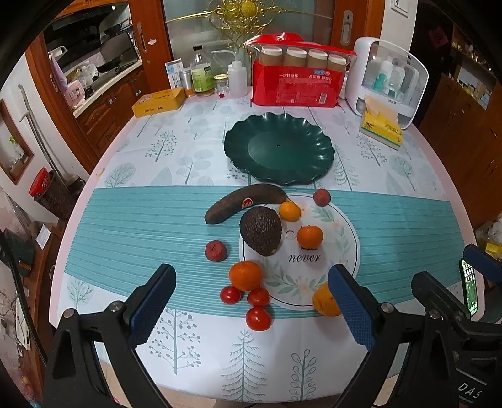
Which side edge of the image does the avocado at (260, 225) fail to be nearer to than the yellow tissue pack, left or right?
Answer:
right
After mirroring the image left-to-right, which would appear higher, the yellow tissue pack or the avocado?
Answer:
the yellow tissue pack
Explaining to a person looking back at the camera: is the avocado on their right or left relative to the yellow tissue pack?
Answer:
right
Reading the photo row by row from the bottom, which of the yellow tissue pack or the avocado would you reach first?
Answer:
the avocado
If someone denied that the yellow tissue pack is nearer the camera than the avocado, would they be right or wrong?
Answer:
right
